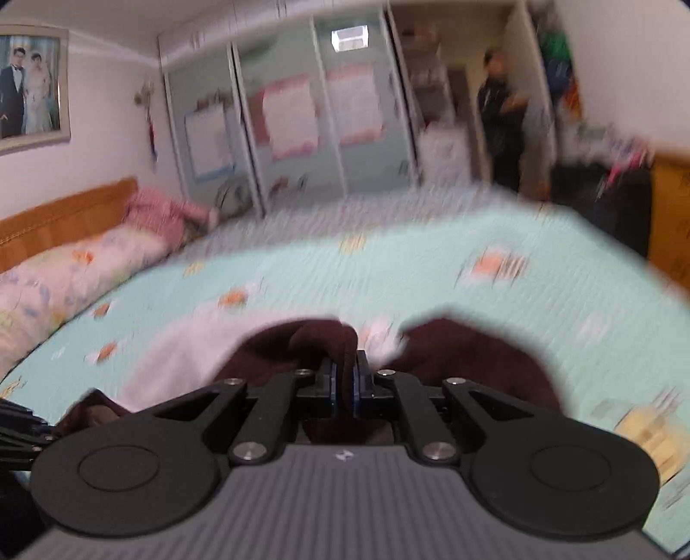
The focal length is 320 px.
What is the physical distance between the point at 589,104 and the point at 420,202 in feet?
5.459

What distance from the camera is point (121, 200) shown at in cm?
164.6

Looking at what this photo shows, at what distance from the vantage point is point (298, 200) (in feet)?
8.276

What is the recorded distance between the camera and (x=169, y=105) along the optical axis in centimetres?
224.4

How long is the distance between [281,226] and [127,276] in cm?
72.6

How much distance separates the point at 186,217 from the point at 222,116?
128.6 cm

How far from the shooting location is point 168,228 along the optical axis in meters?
1.417

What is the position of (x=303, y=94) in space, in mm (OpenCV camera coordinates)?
(-342, -1459, 2177)

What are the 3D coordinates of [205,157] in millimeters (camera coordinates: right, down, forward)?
(-1229, -1074, 2441)

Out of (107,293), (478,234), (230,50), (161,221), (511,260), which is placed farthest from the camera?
(230,50)

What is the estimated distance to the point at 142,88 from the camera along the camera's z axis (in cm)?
188.3

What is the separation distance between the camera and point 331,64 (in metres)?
2.065

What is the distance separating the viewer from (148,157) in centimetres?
206.7

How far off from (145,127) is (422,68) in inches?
91.47

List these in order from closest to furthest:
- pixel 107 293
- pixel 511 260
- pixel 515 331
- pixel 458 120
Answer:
1. pixel 515 331
2. pixel 511 260
3. pixel 107 293
4. pixel 458 120

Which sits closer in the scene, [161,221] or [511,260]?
[511,260]

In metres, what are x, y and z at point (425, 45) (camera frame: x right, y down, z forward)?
(0.634, -1.917, 2.032)

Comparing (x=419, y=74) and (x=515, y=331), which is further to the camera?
(x=419, y=74)

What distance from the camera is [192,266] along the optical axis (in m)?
1.116

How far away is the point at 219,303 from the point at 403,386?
2.283 ft

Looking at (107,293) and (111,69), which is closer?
(107,293)

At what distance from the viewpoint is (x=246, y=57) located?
2064 mm

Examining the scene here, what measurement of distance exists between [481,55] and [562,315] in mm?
3037
